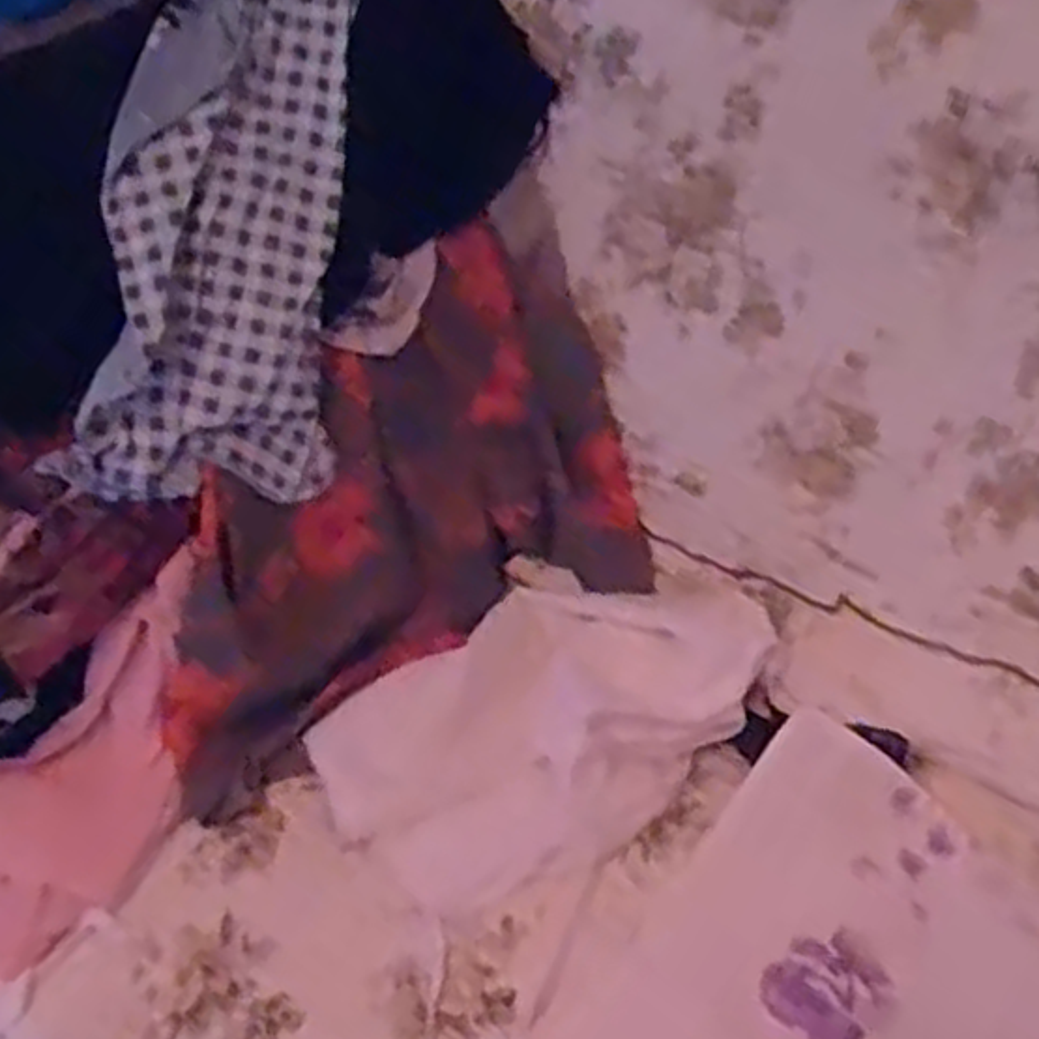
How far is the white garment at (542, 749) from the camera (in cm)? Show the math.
Opposite edges: (368, 853), (751, 599)
Real span ~ 29.4 cm
Span in pixels = sqrt((751 - 368)**2 + (853 - 599)**2) = 460 px
Focal length ~ 1280 px
Depth = focal length * real span / span in pixels = 1280 * 29.4 / 460 = 81.8 cm
